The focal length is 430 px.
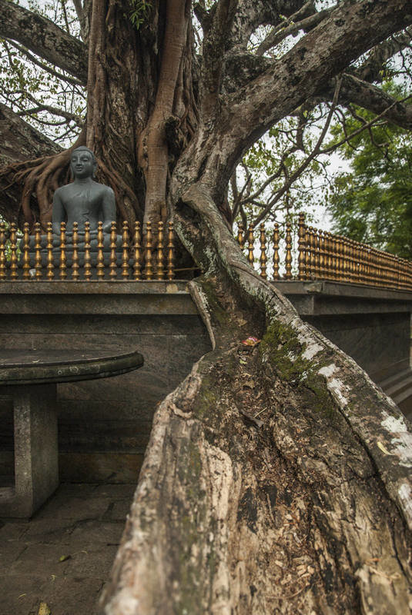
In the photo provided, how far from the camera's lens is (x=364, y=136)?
50.6 feet

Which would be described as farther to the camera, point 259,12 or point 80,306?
point 259,12

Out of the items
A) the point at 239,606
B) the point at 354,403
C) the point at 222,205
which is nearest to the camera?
the point at 239,606

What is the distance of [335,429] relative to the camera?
76.1 inches

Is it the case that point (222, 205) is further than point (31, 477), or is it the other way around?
point (222, 205)

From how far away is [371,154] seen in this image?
16.4 meters

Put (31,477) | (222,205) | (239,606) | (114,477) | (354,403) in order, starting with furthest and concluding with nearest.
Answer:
(222,205) → (114,477) → (31,477) → (354,403) → (239,606)

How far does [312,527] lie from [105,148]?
6080mm

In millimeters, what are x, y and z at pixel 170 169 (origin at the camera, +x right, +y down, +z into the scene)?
(-510, -1991, 6180)

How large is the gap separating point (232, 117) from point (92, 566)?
5.04 m

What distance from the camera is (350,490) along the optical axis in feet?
5.33

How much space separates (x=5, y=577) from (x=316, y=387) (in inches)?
76.4

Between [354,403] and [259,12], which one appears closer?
[354,403]

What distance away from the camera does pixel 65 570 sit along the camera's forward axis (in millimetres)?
2383

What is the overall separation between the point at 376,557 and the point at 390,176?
16687mm

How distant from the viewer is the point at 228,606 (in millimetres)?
1163

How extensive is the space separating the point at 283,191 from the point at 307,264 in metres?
5.19

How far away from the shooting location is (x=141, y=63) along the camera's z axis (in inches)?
250

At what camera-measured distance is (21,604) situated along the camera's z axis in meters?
2.09

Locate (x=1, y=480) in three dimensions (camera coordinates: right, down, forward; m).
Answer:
(-1.73, 1.46, 3.63)

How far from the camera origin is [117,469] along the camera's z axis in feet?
12.2

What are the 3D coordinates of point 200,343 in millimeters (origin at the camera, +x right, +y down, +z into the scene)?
(-51, 335, 4020)

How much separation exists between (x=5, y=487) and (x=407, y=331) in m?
7.41
